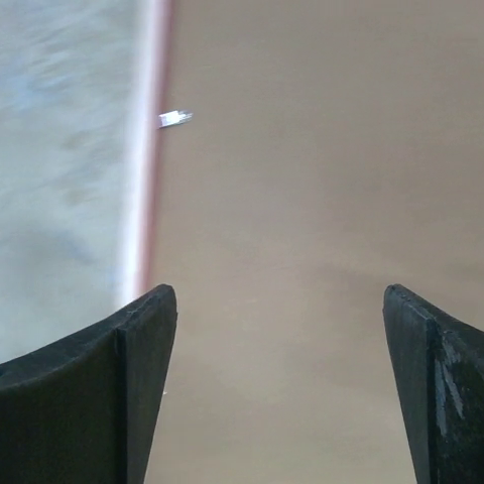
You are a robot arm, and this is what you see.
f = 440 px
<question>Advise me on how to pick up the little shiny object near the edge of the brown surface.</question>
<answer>Pinch it gently by its sides.</answer>
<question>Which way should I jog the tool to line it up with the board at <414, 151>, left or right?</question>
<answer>For the board at <414, 151>, it's right.</answer>
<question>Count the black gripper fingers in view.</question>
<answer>There are two black gripper fingers.</answer>
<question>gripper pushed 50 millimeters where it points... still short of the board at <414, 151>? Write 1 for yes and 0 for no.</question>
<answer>1</answer>
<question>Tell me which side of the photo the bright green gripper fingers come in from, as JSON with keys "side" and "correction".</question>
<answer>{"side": "bottom left and bottom right", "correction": "The gripper fingers are black, not bright green."}</answer>
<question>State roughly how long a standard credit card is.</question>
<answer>A standard credit card is about 8.6 centimetres long.</answer>
